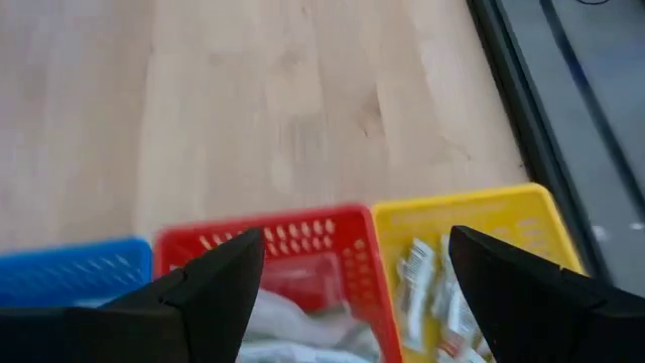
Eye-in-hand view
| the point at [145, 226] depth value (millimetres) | 220 |
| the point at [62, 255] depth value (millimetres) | 156 |
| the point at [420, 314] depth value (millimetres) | 204 |
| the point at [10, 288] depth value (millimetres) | 176 |
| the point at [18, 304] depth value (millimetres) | 194 |
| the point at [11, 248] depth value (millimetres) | 206 |
